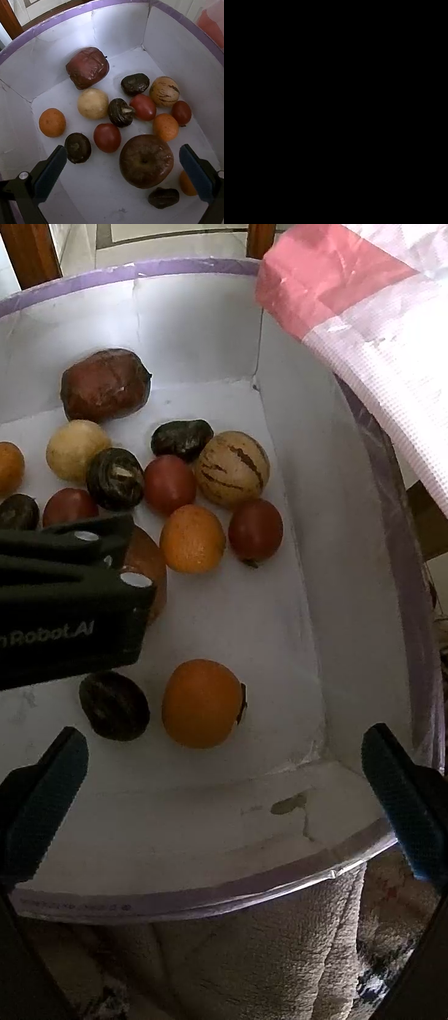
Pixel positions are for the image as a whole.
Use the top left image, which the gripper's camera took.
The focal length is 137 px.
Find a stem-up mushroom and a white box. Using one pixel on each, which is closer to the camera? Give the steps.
Stem-up mushroom: pixel (120, 112), depth ≈ 16.2 cm
White box: pixel (13, 100), depth ≈ 13.9 cm
Comparison: 13.9 < 16.2
Answer: white box
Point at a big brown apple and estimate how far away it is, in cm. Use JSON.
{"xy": [146, 161], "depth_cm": 12.3}
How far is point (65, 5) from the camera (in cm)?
97.3
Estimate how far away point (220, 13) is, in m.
0.079
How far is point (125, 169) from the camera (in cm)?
12.5
